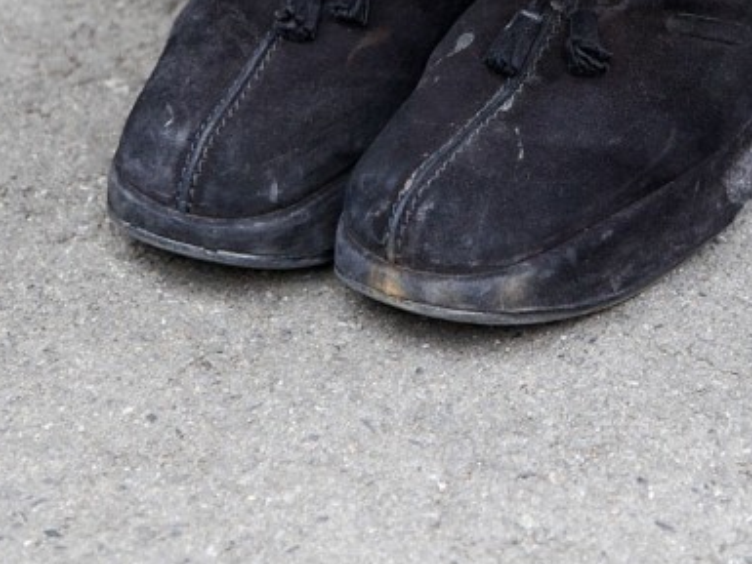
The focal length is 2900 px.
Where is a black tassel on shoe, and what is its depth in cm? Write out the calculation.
Position in the image: (575, 16)
Edges: (487, 61), (594, 8)
Apparent span = √((594 − 487)² + (61 − 8)²) = 119 px
Actual span ≈ 4.2 cm
Depth = focal length × actual span / apparent span = 2900 × 4.2 / 119 = 102.4 cm
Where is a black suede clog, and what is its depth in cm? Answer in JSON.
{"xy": [606, 118], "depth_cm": 101.6}
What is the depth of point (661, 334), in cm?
100.8
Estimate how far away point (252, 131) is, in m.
1.02
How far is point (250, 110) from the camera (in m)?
1.03
